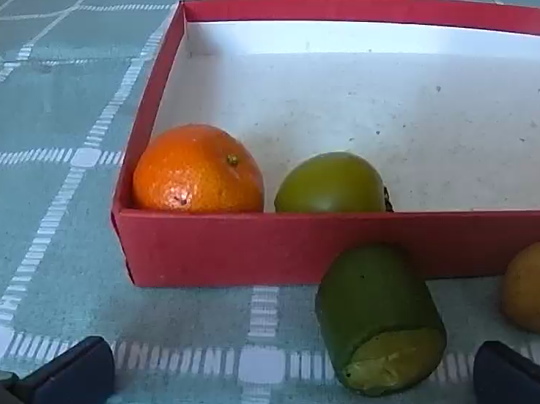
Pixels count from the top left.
1. Please say whether the orange near 197,169 is too wide for gripper fingers that open to 1 in.
Yes.
2. Looking at this image, is the green fruit near 335,182 placed to the right or the left of the orange near 197,169?
Right.
3. In the picture, would the green fruit near 335,182 be moved right or left to get to the red box near 168,248?
Left.
4. Vertical direction only, in the image: which way is the red box near 168,248 from the green fruit near 335,182, up or down?
Down.
5. The orange near 197,169 is the goal: which vertical direction on screen gets the red box near 168,248 there?
Up.
